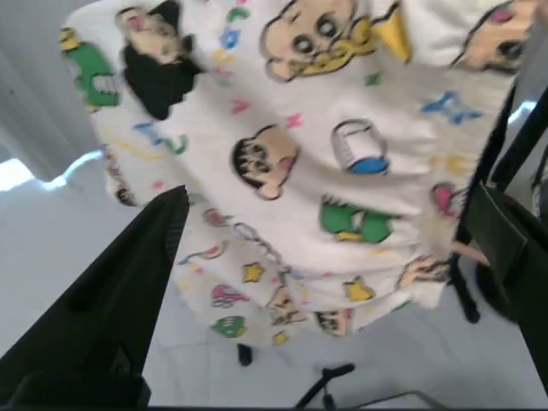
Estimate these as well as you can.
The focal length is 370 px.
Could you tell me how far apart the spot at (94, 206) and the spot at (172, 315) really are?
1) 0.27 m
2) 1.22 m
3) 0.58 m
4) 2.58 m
3) 0.58 m

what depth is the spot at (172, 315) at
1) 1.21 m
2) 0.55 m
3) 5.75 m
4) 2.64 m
1) 1.21 m

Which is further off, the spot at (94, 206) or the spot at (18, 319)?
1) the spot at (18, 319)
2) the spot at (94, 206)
2) the spot at (94, 206)

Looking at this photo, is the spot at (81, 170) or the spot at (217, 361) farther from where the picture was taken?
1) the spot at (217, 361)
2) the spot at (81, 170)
2) the spot at (81, 170)

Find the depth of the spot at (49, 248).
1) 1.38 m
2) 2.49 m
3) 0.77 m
1) 1.38 m

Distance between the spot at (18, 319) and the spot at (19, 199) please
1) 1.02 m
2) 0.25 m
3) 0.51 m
3) 0.51 m

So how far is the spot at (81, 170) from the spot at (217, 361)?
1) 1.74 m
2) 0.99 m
2) 0.99 m

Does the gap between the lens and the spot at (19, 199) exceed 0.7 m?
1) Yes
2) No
1) Yes

